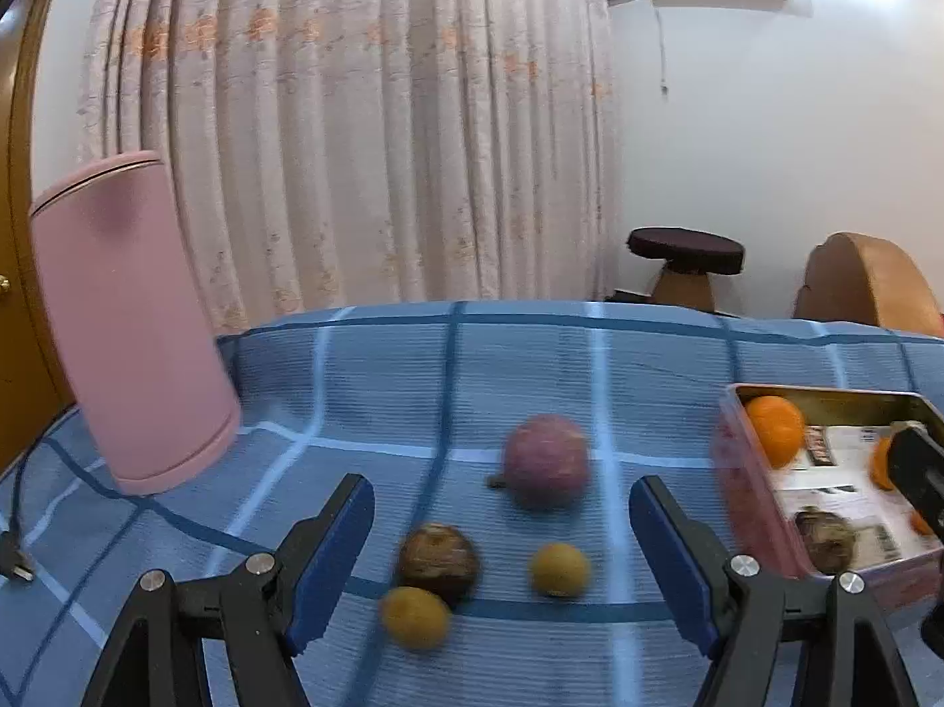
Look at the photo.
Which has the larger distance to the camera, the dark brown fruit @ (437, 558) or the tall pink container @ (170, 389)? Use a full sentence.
In this photo, of the dark brown fruit @ (437, 558) and the tall pink container @ (170, 389), the more distant one is the tall pink container.

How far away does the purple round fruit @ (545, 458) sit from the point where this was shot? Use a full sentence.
The distance between the camera and the purple round fruit @ (545, 458) comes out to 19.1 cm.

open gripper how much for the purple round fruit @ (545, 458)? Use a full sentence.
The purple round fruit @ (545, 458) is roughly 4.2 cm across.

